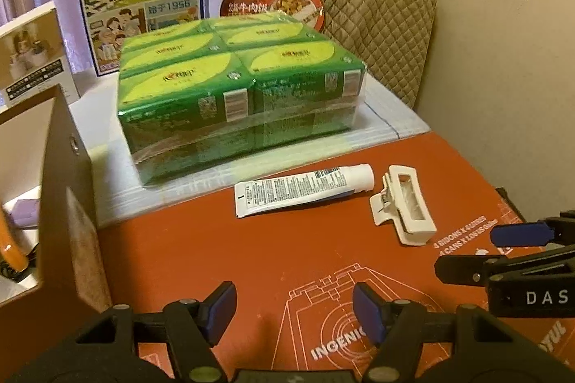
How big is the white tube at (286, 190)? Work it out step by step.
Real size ≈ 14.0 cm
Edges: (235, 201), (373, 173)
Apparent size = √((373 - 235)² + (201 - 173)²) = 141 px
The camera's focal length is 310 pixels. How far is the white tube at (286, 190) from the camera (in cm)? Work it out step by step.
Depth = focal length × real size / apparent size = 310 × 14.0 / 141 = 30.8 cm
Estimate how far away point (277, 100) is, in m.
0.292
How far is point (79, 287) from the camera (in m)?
0.154
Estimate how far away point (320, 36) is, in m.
0.355
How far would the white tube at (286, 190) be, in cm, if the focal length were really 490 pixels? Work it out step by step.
Depth = focal length × real size / apparent size = 490 × 14.0 / 141 = 48.7 cm
